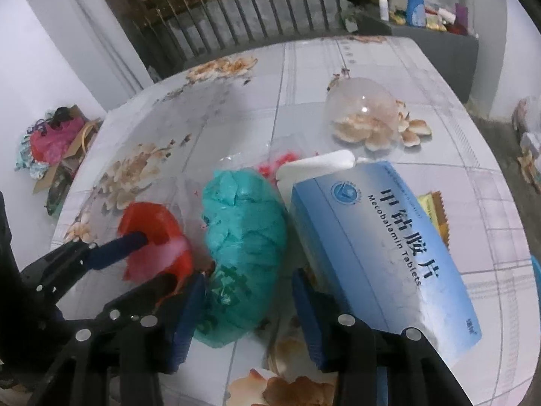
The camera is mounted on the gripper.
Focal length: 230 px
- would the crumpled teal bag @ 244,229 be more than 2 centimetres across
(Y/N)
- Y.
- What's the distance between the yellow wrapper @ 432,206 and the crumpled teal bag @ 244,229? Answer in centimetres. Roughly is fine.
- ~15 centimetres.
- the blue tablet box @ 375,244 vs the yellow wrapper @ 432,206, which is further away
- The yellow wrapper.
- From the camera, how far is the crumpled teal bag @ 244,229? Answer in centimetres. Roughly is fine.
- ~13 centimetres.
